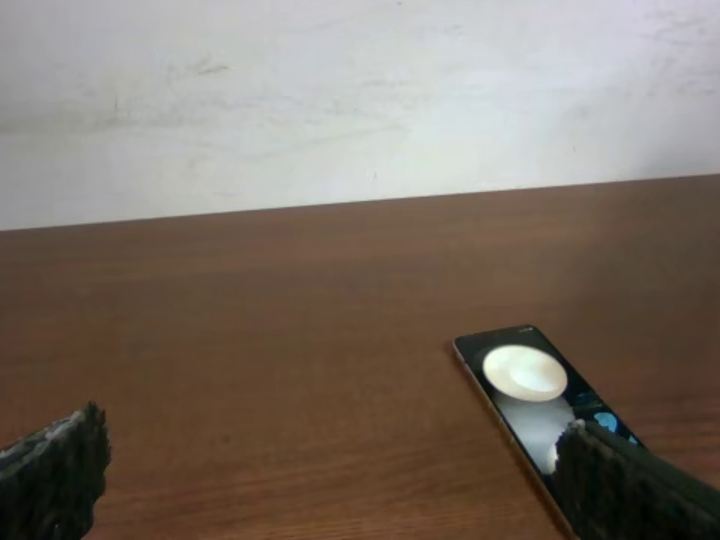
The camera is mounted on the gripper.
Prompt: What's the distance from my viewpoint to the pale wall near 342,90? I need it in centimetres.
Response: 56.5 cm.

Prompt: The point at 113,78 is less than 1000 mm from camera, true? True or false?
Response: True.

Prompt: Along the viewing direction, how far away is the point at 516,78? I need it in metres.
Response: 0.590 m.

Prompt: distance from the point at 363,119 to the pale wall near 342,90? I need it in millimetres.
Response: 42 mm.

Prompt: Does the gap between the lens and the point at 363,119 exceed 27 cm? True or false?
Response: True.

